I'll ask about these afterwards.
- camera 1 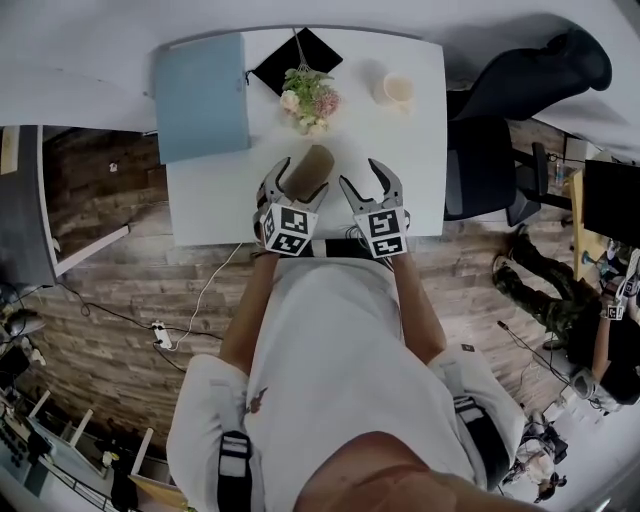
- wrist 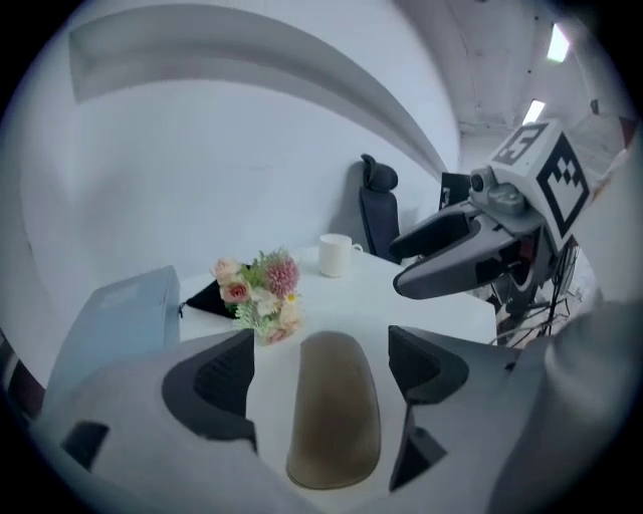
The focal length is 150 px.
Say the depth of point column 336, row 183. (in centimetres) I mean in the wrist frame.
66.8 cm
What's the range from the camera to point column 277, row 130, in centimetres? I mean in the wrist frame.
42.9 cm
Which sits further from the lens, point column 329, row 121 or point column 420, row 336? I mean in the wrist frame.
Point column 329, row 121
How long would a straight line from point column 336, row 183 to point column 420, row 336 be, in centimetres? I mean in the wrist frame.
70.8 cm
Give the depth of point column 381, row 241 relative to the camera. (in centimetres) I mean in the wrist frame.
73.8 cm
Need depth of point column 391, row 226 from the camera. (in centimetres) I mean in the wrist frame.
82.7 cm
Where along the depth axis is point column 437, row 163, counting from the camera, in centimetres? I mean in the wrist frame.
143.3 cm
